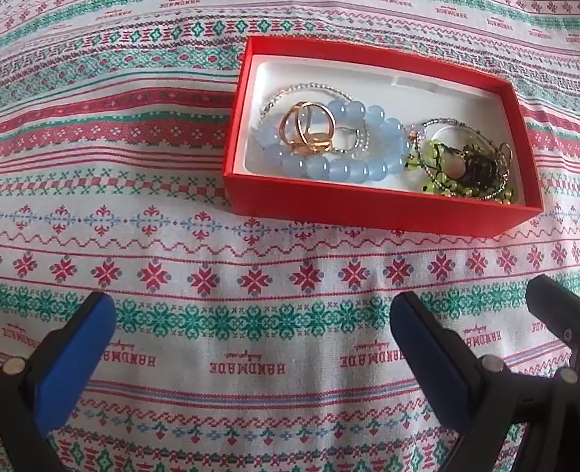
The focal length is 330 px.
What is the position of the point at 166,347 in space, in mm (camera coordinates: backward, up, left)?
(-162, -62, 65)

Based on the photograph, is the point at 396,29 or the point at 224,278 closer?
the point at 224,278

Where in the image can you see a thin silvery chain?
(307, 89)

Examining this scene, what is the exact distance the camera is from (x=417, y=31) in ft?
0.82

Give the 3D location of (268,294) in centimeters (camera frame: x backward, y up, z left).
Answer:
(-17.8, -3.2, 1.1)

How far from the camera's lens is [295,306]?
177 mm

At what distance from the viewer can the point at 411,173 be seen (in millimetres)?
169

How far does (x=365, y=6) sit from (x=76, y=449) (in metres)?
0.41

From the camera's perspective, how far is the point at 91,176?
177 mm

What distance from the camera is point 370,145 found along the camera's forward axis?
0.17 m

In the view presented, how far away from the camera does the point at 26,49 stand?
0.20 m

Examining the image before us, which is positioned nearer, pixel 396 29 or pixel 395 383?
pixel 395 383

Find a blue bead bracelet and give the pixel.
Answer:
[371, 171]

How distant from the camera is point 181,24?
21.7 centimetres

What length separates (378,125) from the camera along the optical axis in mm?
173

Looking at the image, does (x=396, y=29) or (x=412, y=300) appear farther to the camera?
(x=396, y=29)

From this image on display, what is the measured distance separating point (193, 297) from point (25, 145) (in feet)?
0.58

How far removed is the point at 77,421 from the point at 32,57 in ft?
0.99

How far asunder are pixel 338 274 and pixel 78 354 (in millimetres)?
142

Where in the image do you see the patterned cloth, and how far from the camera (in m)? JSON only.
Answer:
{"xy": [105, 166], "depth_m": 0.180}
